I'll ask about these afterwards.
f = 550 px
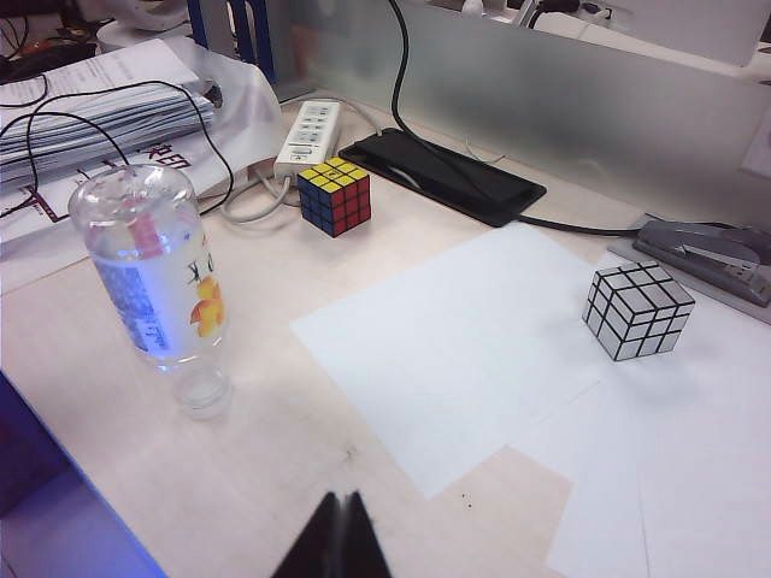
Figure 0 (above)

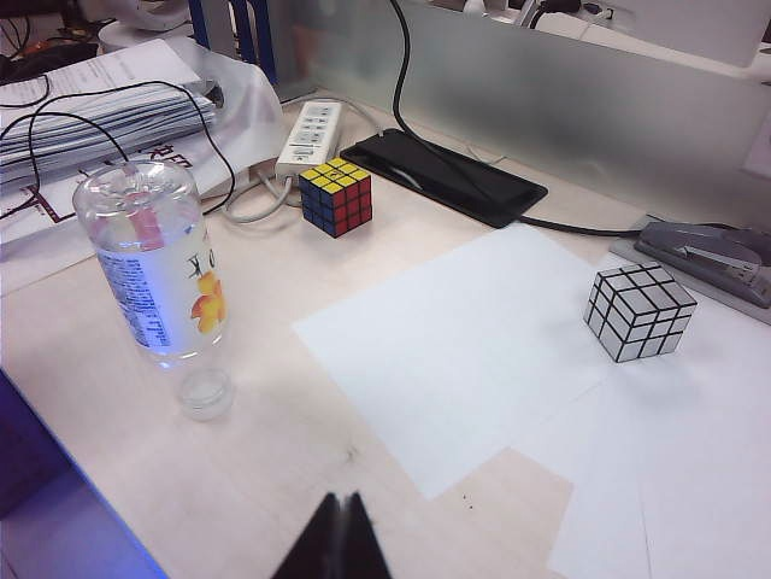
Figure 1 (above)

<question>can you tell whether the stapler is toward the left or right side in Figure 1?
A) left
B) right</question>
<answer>B</answer>
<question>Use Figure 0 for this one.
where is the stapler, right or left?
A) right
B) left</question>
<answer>A</answer>
